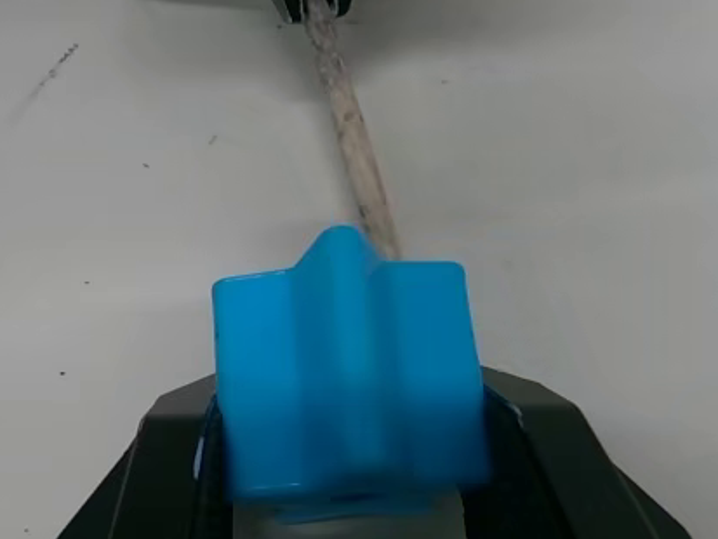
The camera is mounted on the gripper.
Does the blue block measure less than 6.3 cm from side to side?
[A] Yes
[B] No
A
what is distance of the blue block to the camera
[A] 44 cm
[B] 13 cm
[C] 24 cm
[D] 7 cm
D
